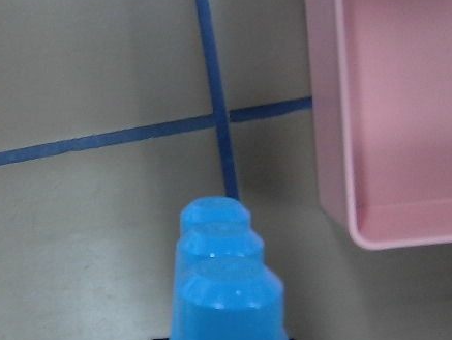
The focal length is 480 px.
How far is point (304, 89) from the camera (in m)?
0.37
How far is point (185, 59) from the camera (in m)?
0.37
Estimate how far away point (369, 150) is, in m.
0.37
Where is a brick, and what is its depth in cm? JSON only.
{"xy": [226, 335], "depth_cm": 12.5}
